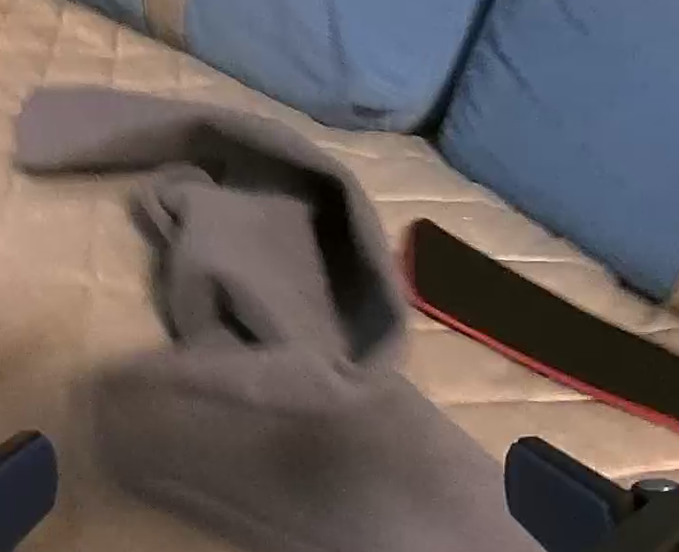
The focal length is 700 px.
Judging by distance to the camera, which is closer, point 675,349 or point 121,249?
point 121,249

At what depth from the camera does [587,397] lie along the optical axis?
303 millimetres

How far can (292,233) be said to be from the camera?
0.244 metres

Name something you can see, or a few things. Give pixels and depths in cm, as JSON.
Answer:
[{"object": "black strap", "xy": [622, 349], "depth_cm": 31.9}]

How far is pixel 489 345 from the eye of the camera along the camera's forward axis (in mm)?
314

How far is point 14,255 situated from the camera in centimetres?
27.8

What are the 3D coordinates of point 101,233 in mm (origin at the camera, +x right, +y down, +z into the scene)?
(-105, -19, 301)

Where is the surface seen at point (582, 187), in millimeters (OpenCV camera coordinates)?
(130, -47, 362)

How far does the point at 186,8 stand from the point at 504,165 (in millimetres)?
231

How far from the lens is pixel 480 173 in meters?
0.400

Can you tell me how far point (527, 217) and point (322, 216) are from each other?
0.183 m

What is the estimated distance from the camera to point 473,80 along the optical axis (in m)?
0.392

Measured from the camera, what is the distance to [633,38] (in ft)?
1.082

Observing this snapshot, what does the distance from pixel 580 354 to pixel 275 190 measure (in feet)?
0.528

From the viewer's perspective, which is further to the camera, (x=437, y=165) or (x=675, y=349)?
(x=437, y=165)

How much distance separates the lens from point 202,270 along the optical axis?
228mm

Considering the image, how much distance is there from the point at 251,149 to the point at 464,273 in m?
0.127

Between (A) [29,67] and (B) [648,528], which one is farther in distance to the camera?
(A) [29,67]
